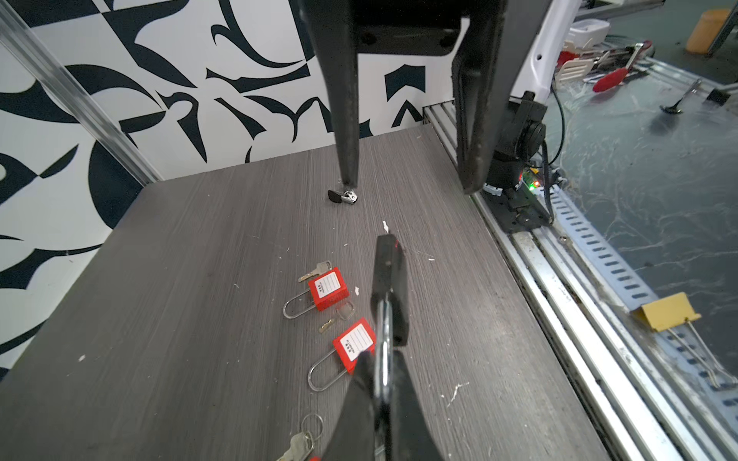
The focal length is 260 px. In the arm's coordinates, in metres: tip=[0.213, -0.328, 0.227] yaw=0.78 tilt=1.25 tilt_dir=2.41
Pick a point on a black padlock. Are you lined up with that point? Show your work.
Black padlock: pixel (391, 285)
Spot straight below the gripper: (419, 443)
Offset right in the picture: about 0.009 m (measured in the arm's xy plane; from this camera angle, the point appears left of the landing spot)
Offset up in the picture: about 0.021 m
Picture right, in the arm's axes = (cos(yaw), sin(yaw)) = (cos(0.78), sin(0.78)) = (0.711, 0.703)
Picture up, in the arm's axes = (-sin(yaw), cos(yaw)) = (-0.703, 0.711)
Move = offset right * picture right + offset up * picture up = 0.009 * (0.711, 0.703) + 0.021 * (-0.703, 0.711) = (-0.008, 0.021) m
New position = tip + move = (0.213, -0.328) + (-0.008, 0.021) = (0.205, -0.307) m
Length of the move = sqrt((-0.008)^2 + 0.021^2) = 0.022 m
Lined up (within 0.02 m)? 0.022 >= 0.02, so no
